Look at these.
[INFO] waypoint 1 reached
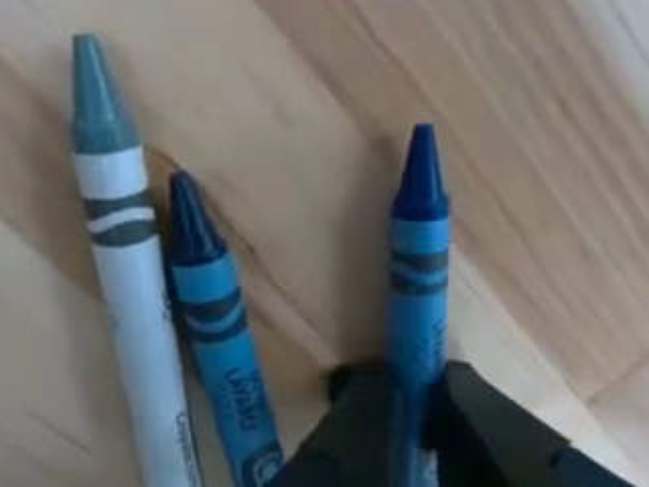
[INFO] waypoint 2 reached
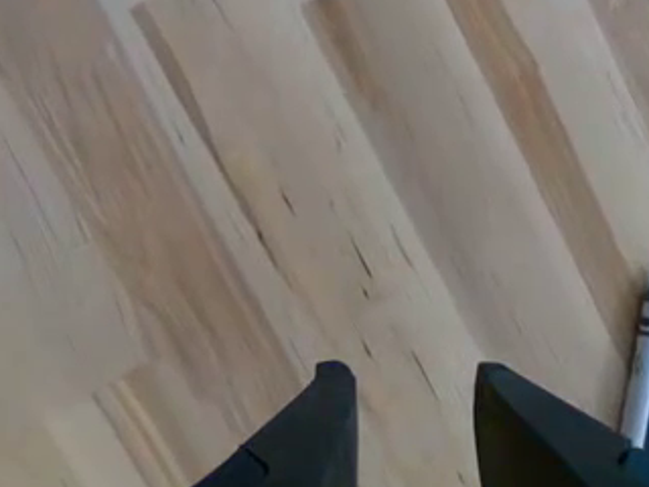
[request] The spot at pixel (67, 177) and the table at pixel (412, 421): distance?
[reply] About 0.14m
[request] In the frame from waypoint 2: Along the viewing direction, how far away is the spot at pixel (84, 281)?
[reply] About 0.21m
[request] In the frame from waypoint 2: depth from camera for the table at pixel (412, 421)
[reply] About 0.22m
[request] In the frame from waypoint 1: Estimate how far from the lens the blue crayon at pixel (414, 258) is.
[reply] About 0.09m
